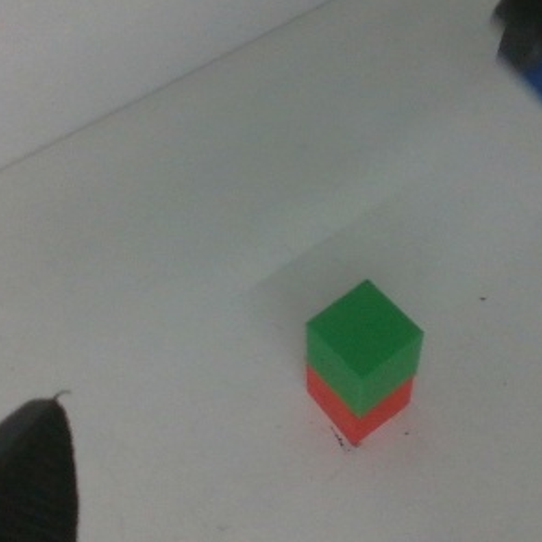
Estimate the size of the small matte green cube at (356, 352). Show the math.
Physical span ≈ 6.5 cm
Endpoints: (326, 380), (401, 311)
Apparent span = √((401 − 326)² + (380 − 311)²) = 102 px
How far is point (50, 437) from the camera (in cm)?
10.7
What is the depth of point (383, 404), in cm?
53.2
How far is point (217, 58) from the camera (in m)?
0.779
